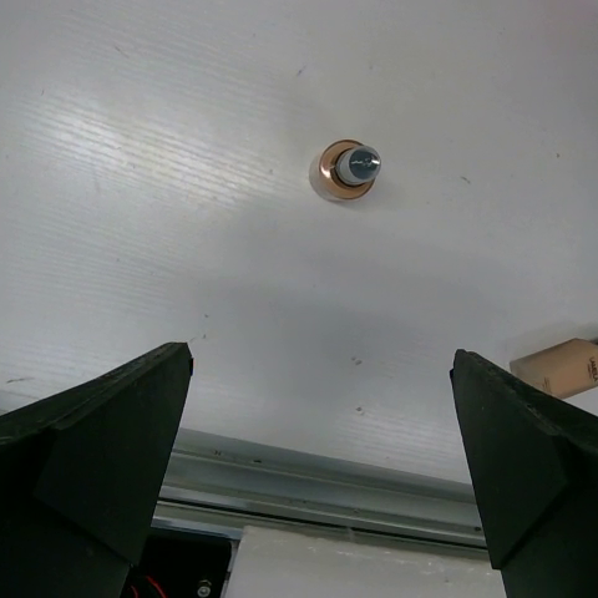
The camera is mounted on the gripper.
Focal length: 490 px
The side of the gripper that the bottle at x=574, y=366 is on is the right.
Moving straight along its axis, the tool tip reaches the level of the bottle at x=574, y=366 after 123 mm.
